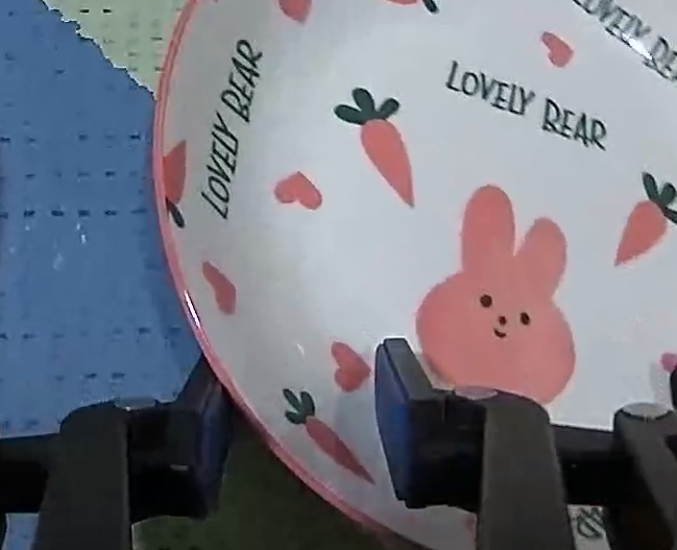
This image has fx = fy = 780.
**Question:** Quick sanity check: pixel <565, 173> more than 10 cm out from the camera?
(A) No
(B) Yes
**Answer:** B

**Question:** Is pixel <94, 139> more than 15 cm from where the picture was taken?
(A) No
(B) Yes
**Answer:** B

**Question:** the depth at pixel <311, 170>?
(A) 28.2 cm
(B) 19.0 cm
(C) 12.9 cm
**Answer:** B

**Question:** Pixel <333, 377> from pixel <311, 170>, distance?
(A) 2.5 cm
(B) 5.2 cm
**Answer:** B

